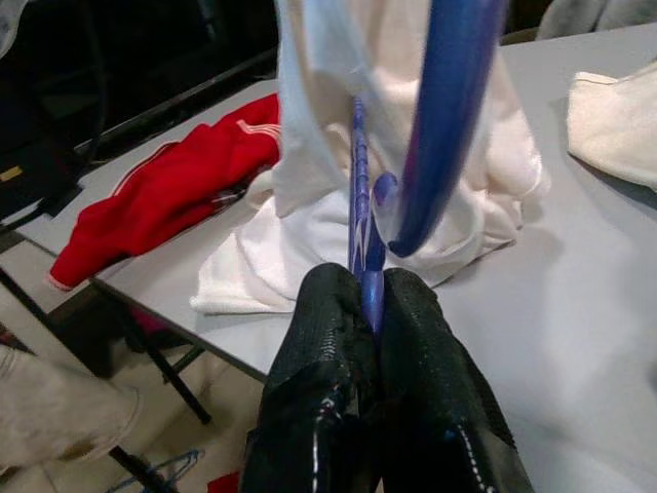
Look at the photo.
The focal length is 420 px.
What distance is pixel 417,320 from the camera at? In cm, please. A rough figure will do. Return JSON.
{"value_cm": 7}
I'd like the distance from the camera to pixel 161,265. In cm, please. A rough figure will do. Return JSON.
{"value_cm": 42}
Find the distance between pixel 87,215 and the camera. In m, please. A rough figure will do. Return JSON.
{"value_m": 0.46}
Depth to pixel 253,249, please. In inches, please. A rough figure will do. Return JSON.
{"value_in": 13}
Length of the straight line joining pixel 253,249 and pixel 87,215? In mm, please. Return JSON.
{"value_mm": 246}
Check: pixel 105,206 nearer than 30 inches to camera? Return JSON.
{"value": true}
